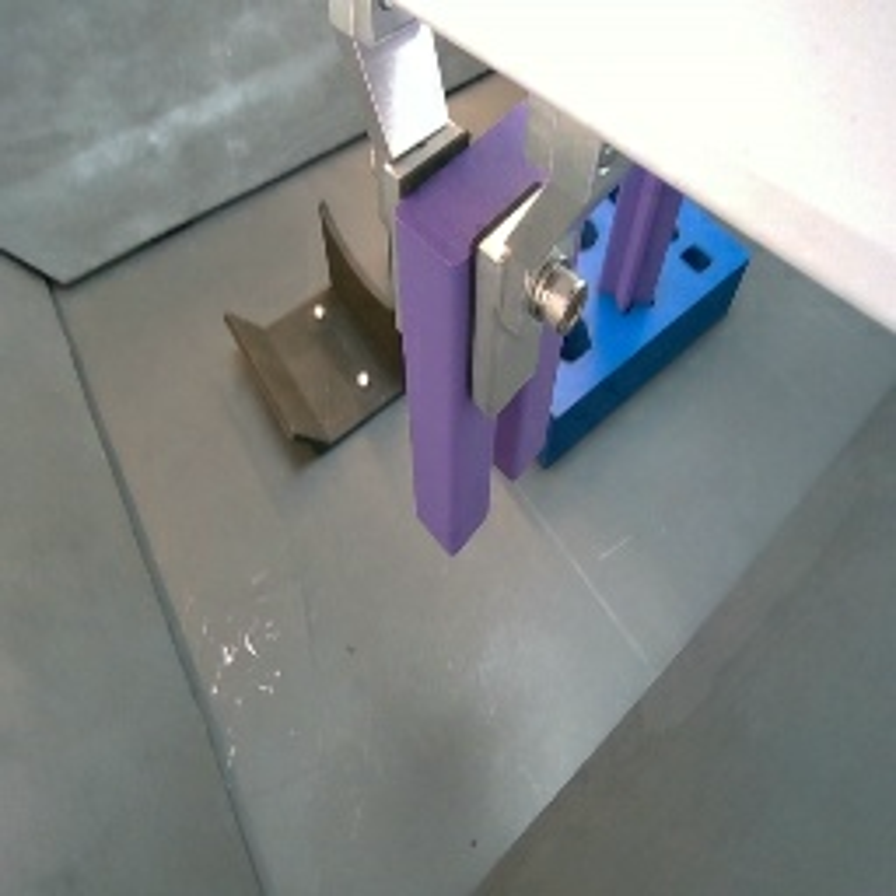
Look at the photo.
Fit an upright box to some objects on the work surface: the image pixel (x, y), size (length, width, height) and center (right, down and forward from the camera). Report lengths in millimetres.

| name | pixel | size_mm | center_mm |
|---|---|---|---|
| black curved bracket | [334, 362] | [118, 107, 50] | [-109, -63, 452] |

